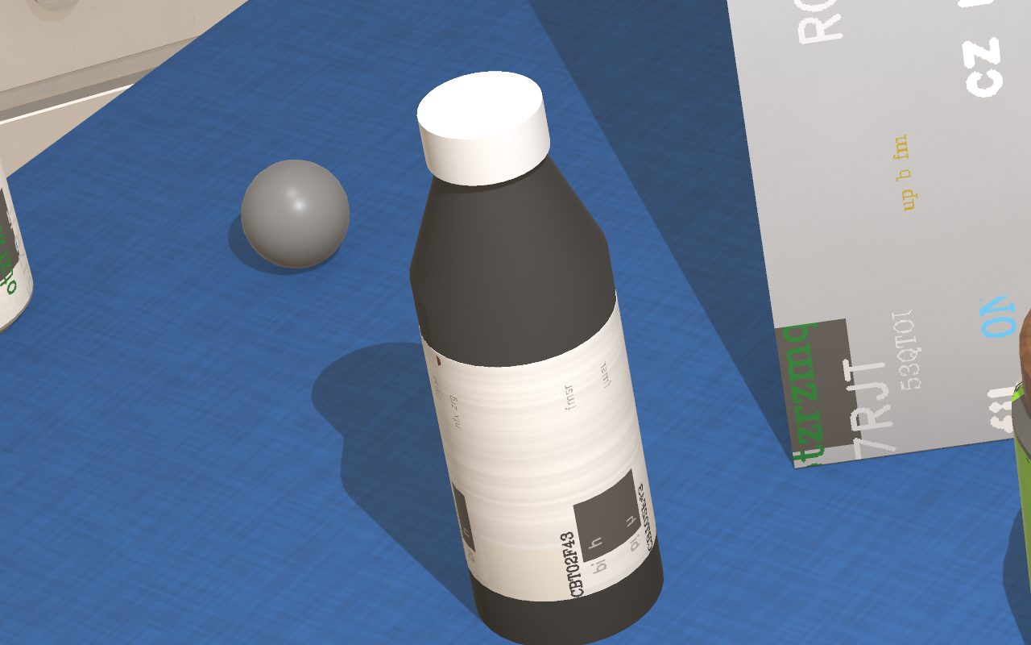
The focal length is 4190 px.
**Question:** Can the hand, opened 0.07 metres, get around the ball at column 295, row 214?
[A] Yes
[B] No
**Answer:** [A] Yes

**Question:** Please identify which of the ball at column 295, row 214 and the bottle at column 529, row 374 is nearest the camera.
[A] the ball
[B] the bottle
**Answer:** [B] the bottle

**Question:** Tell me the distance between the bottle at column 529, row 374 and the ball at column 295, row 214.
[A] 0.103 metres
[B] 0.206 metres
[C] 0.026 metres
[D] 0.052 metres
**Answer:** [B] 0.206 metres

